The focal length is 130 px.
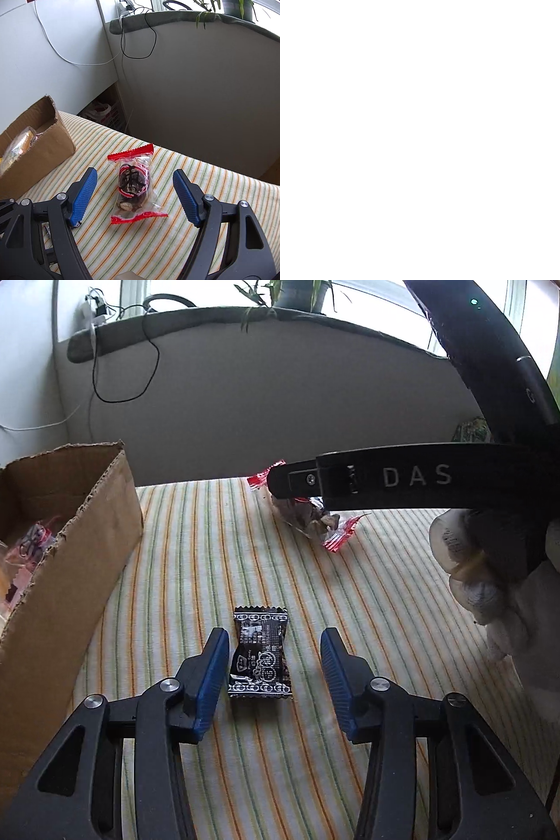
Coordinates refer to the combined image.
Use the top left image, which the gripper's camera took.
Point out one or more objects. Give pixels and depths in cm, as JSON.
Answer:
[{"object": "red-ended snack bag", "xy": [134, 185], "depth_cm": 12.3}]

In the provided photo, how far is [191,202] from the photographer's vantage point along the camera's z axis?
0.240ft

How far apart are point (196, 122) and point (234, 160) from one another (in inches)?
12.28

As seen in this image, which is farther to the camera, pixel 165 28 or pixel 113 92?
pixel 113 92

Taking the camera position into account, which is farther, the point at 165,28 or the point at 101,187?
the point at 165,28

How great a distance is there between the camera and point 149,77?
1.719 ft

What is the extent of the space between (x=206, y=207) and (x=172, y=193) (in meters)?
0.072

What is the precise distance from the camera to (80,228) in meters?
0.120

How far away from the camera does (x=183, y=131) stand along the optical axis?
64.2cm

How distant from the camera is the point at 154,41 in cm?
39.2

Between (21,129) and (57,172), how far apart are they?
0.598ft

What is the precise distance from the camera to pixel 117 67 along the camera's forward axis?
0.576 metres

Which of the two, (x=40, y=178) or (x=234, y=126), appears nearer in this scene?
(x=40, y=178)

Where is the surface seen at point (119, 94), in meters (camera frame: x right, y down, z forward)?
(-0.115, -0.257, 0.704)

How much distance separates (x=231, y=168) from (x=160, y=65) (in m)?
0.650

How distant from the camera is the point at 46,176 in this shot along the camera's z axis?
0.172 metres

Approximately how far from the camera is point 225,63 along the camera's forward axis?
1.045ft

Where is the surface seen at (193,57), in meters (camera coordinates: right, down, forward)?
(0.188, -0.284, 0.368)
